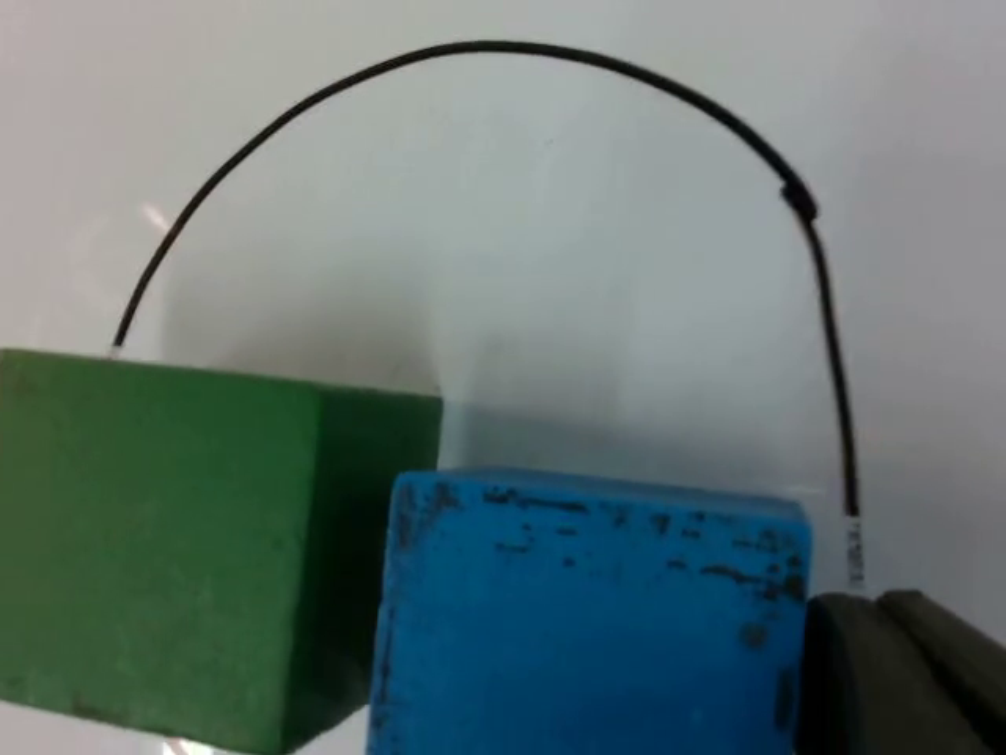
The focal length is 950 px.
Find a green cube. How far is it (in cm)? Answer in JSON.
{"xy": [194, 518], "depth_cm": 12.6}
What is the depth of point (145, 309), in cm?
18.7
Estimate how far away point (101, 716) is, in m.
0.127
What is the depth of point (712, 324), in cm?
16.0
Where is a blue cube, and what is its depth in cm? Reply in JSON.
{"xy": [568, 614], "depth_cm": 11.4}
